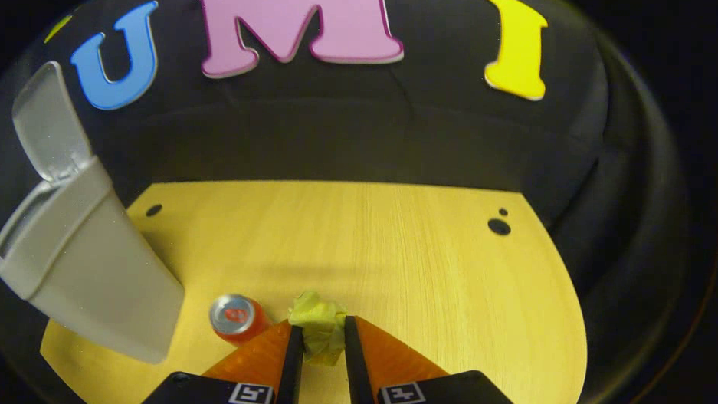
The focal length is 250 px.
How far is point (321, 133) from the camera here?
1.601 ft

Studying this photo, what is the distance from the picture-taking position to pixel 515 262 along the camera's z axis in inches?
15.84

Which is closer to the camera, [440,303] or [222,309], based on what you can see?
[222,309]

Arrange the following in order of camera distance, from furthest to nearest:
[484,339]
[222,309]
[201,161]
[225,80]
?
[201,161] > [225,80] > [484,339] > [222,309]

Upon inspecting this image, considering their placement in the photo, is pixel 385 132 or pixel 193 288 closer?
pixel 193 288

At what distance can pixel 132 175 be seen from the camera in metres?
0.50

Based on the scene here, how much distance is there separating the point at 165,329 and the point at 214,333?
0.09m

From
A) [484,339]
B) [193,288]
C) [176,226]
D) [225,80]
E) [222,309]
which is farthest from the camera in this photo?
[176,226]

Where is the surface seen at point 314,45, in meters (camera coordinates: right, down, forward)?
(-0.059, -0.312, 0.340)

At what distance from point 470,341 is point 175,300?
467 mm

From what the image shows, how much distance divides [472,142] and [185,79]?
618 mm

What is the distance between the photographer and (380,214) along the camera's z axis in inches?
19.75

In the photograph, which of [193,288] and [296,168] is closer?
[193,288]

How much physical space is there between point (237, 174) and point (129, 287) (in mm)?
425

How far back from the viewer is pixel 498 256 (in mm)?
416

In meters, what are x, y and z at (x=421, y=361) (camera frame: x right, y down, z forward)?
(0.033, 0.079, 0.086)

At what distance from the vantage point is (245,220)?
1.537ft

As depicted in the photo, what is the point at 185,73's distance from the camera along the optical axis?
0.34 meters

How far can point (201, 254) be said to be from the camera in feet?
1.25

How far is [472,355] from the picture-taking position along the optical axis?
25.7cm

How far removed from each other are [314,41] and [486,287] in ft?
1.82

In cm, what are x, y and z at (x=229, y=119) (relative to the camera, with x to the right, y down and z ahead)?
(-26.2, -20.6, 44.0)

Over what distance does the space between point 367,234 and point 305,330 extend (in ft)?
1.11
